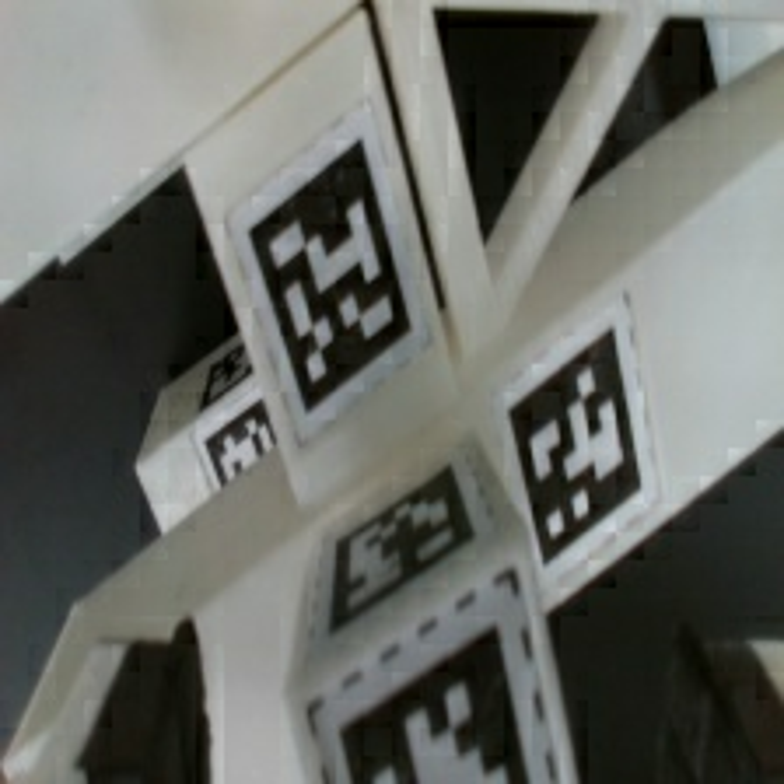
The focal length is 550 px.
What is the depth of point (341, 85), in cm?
8.6
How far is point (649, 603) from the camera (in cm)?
22.7
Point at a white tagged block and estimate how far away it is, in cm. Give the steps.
Position in the image: (428, 659)
Edges: (310, 655), (540, 609)
Size in pixels = sqrt((540 - 310)^2 + (655 - 609)^2) = 235 px
Physical size ≈ 2.8 cm
Distance from the camera = focal length * physical size / size in pixels = 550 * 2.8 / 235 = 6.6 cm
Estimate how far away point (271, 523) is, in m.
0.10
